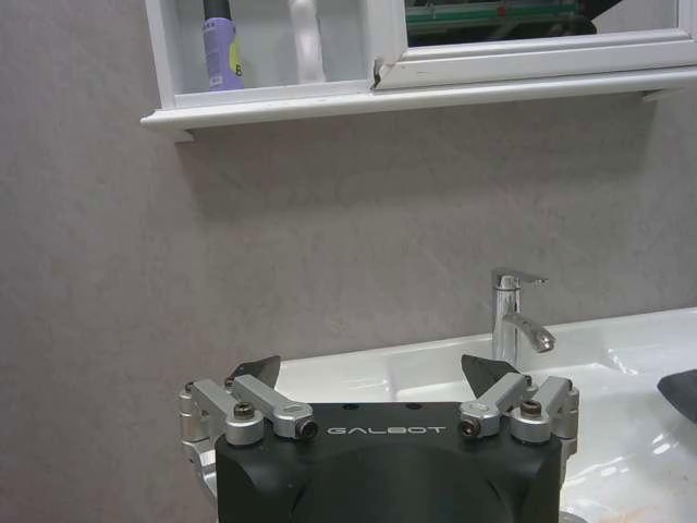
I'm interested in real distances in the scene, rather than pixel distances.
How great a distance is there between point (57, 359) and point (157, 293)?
0.630ft

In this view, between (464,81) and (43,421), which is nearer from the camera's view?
(464,81)

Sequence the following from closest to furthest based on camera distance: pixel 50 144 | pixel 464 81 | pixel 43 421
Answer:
pixel 464 81
pixel 50 144
pixel 43 421

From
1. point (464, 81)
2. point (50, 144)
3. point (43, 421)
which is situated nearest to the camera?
point (464, 81)

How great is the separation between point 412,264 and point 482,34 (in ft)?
1.14

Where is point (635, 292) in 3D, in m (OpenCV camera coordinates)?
(0.502, 0.044, 0.752)

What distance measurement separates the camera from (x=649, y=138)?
28.12 inches

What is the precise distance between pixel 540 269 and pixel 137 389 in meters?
0.70

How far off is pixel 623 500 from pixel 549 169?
49.3 cm

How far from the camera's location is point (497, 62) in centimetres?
56.1

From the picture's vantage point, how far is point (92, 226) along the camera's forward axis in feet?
2.13

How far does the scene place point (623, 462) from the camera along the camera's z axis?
59.8 cm

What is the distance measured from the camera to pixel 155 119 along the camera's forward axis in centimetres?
52.2

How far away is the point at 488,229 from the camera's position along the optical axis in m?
0.71

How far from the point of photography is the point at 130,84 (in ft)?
2.06

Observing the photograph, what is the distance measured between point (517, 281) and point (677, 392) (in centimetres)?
24.2

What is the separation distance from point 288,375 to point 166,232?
0.29 m

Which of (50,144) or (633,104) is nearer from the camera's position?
(50,144)

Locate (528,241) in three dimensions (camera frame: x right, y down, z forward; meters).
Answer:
(0.299, -0.044, 0.718)

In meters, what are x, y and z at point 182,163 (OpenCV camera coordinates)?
(-0.255, -0.157, 0.648)

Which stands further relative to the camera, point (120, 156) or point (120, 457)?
point (120, 457)

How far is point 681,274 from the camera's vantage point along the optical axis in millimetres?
756

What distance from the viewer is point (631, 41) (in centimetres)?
57.6
